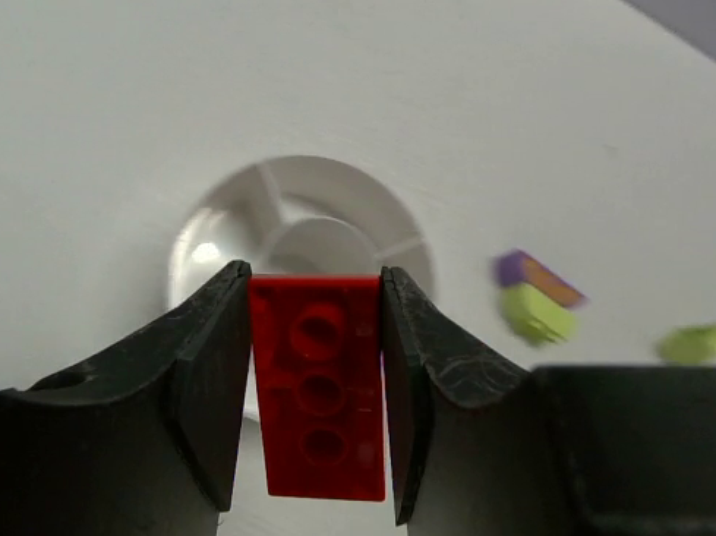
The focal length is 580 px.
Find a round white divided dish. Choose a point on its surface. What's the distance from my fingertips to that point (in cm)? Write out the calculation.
Where the fingertips would meet: at (318, 278), depth ≈ 14.9 cm
Round white divided dish: at (352, 236), depth ≈ 30.4 cm
Forward = object depth - fingertip depth = 30.4 - 14.9 = 15.5 cm
Right of the fingertips ≈ 1.2 cm
Down from the fingertips ≈ -0.5 cm
Distance = sqrt(forward^2 + right^2 + down^2) = sqrt(15.5^2 + 1.2^2 + (-0.5)^2) = 15.6 cm
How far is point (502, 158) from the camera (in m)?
0.481
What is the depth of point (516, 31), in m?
0.524
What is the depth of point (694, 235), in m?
0.519
